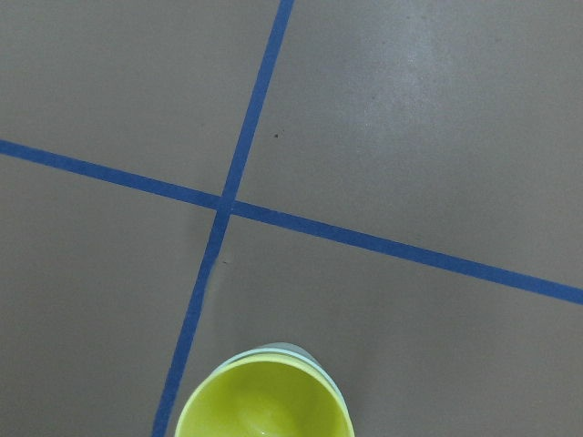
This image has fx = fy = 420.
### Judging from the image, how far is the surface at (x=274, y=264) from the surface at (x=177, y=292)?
Around 7 centimetres.

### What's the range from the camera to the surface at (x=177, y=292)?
29 centimetres.

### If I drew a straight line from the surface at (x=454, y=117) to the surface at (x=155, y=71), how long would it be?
I get 22 centimetres.

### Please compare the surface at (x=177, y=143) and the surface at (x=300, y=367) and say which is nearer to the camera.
The surface at (x=300, y=367) is closer.

